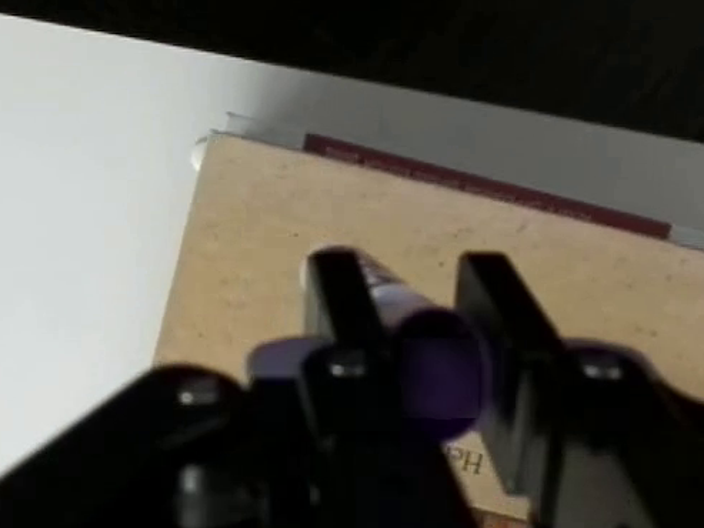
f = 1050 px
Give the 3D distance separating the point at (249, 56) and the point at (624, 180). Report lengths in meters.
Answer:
0.639
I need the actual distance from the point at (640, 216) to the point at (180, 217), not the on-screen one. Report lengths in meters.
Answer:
0.169
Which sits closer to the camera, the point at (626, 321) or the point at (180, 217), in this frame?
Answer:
point at (626, 321)
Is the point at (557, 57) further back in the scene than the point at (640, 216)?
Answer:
yep
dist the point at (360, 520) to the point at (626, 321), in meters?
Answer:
0.222
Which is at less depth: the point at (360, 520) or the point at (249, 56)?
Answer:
point at (360, 520)
